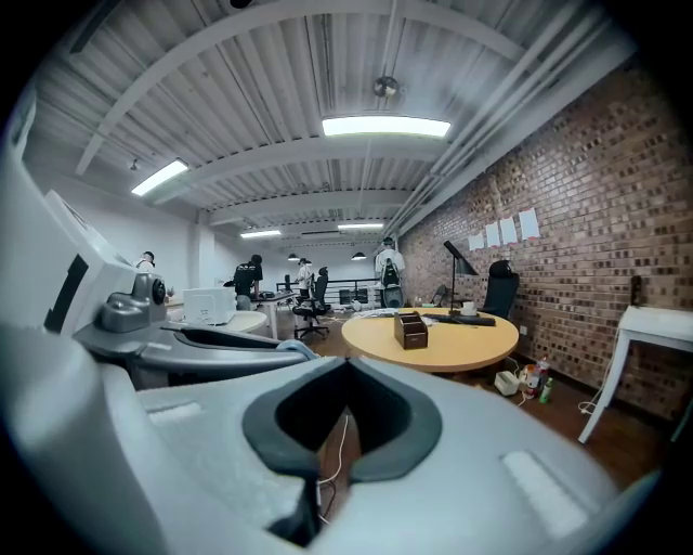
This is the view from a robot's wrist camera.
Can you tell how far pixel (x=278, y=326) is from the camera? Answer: About 3.543 meters
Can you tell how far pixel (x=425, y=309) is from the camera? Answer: About 1.321 meters
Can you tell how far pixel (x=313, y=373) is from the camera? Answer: About 0.081 meters
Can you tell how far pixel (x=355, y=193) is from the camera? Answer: About 3.510 meters
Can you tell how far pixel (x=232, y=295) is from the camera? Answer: About 1.310 meters
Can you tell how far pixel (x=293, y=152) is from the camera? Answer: About 1.923 meters
